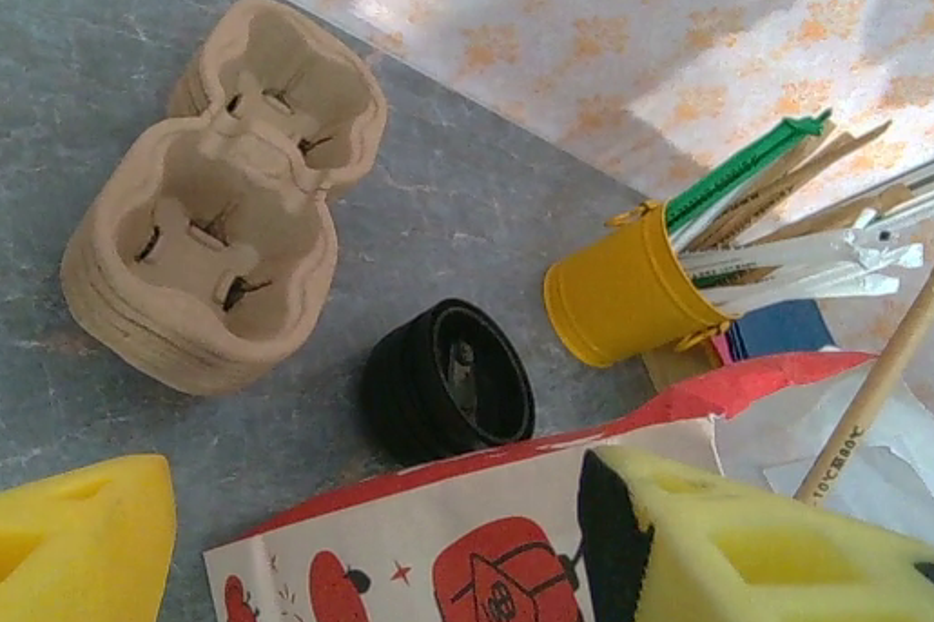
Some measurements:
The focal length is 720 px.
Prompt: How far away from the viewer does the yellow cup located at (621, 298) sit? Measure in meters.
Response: ~0.512 meters.

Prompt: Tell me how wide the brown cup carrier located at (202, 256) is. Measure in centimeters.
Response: ~10.4 centimeters.

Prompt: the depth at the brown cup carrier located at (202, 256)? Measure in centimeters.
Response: ~34.7 centimeters.

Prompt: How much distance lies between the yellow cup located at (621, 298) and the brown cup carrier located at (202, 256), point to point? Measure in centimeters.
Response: ~31.3 centimeters.

